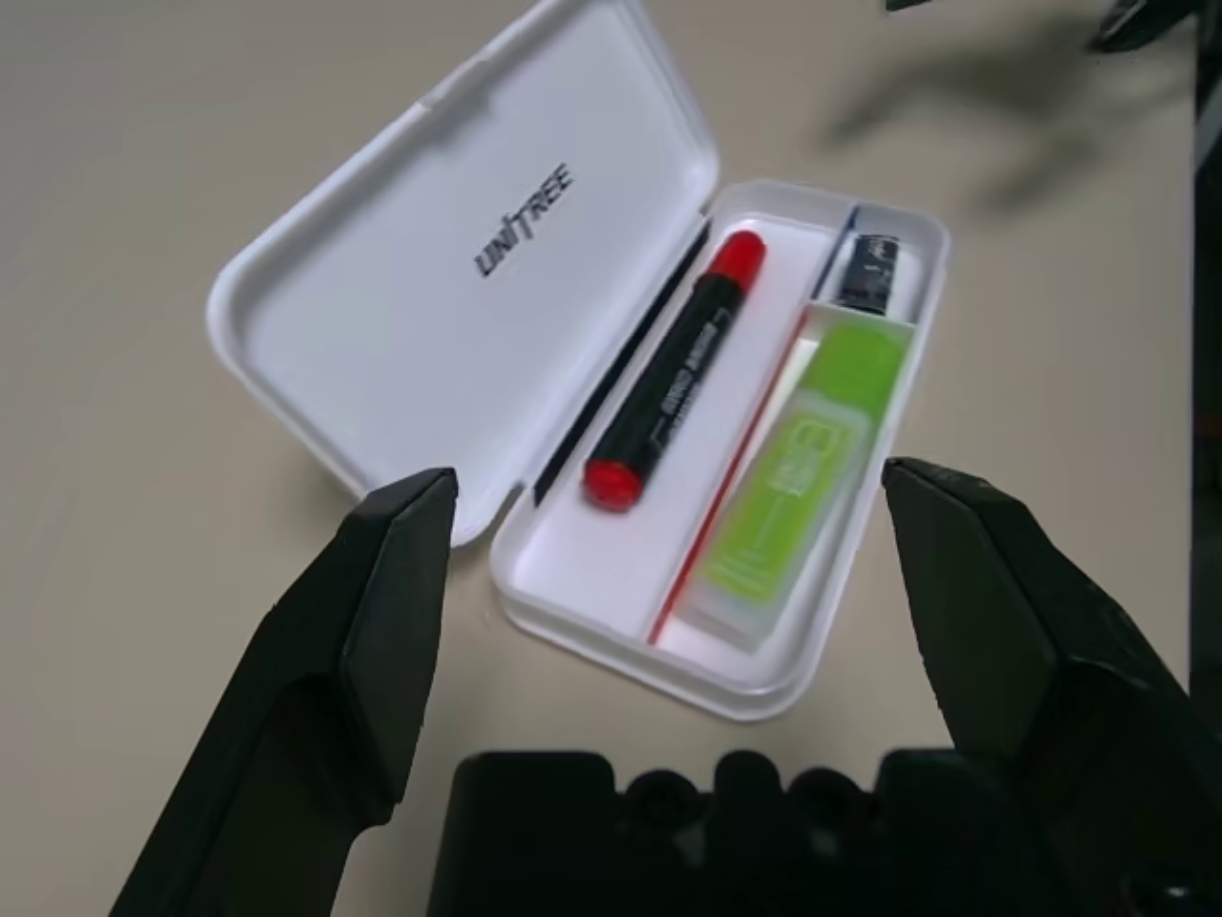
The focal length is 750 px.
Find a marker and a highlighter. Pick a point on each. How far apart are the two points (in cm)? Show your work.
Marker: at (625, 457), depth ~ 21.3 cm
Highlighter: at (816, 447), depth ~ 21.7 cm
Difference across the image ~ 5.5 cm
Depth difference = 21.7 - 21.3 = 0.4 cm
Distance = sqrt(difference across the image**2 + depth difference**2) = sqrt(5.5**2 + 0.4**2) = 5.5 cm
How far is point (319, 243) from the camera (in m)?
0.180
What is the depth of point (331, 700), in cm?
7.8
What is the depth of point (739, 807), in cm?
6.1
